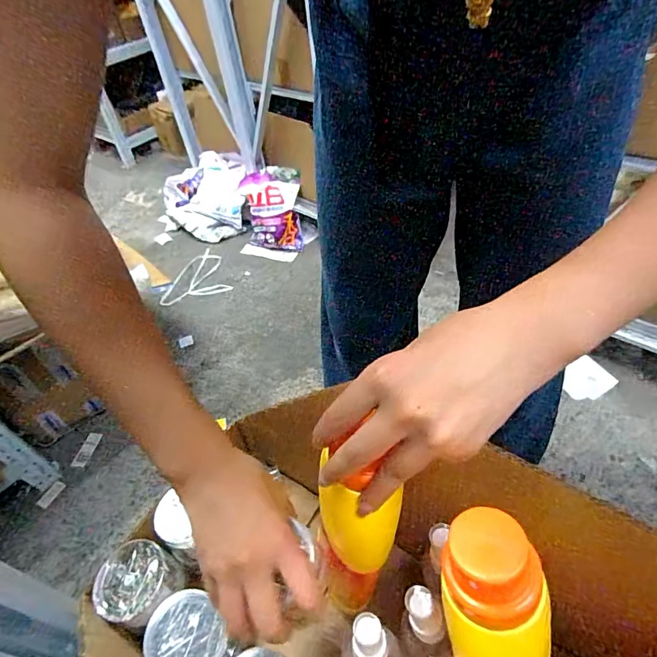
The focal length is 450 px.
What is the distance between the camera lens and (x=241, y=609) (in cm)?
27.4

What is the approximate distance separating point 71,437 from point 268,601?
106.4 centimetres

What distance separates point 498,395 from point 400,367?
0.045 m

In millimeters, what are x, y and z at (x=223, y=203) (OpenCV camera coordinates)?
(-418, -498, 1777)

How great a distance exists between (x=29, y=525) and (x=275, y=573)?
1022 millimetres

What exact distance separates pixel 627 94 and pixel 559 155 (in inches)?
2.82

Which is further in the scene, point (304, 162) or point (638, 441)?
point (304, 162)

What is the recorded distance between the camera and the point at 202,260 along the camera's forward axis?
5.591 ft

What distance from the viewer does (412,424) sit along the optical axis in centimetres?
19.9

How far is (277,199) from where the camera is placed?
5.209ft

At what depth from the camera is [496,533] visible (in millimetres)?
198

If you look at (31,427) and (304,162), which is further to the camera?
(304,162)

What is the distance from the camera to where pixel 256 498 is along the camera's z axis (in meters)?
0.287

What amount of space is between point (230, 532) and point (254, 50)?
1.531 metres

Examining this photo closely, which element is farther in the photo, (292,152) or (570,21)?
(292,152)

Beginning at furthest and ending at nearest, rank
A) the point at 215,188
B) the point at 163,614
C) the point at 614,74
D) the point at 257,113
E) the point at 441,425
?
the point at 215,188, the point at 257,113, the point at 614,74, the point at 163,614, the point at 441,425

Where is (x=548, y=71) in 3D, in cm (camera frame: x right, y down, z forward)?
(21.6, -25.2, 44.4)

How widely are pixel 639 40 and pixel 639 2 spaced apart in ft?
0.092

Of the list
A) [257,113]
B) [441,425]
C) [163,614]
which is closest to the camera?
[441,425]

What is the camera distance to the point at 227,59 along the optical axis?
4.653ft

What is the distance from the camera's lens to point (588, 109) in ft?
1.418

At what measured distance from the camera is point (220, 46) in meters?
1.389

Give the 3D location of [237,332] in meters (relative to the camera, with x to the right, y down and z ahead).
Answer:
(-0.284, 0.012, 1.385)
